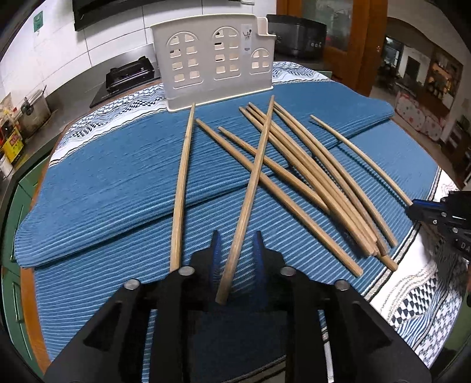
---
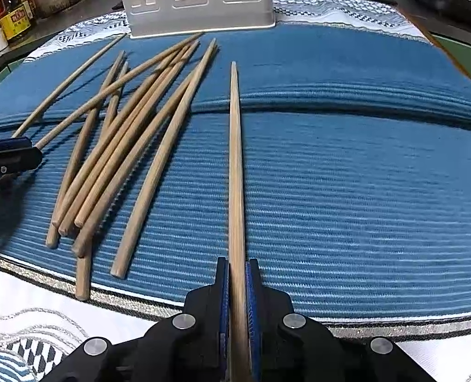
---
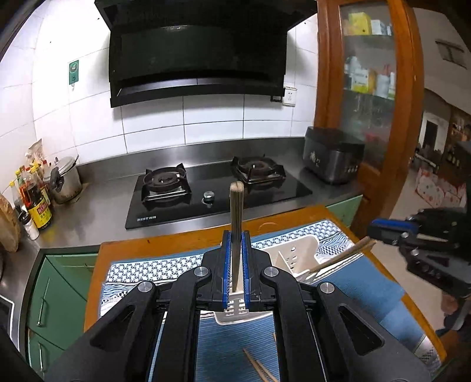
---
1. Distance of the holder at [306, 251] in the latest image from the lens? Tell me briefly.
Around 0.301 m.
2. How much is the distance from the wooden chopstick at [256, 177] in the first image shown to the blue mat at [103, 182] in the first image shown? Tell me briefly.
It's about 0.163 m.
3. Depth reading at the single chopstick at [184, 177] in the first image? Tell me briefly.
The single chopstick at [184, 177] in the first image sits about 0.146 m away.
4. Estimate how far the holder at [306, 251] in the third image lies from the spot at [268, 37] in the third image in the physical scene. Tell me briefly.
They're about 0.956 m apart.
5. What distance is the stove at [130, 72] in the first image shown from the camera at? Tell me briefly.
0.515 m, roughly.
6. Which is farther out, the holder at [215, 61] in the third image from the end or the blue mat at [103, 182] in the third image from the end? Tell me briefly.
I'd go with the holder.
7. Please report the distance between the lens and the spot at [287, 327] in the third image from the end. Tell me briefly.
0.050 m.
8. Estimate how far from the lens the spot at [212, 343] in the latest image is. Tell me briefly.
It's 0.236 m away.
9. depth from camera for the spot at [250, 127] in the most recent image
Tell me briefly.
It's about 0.999 m away.
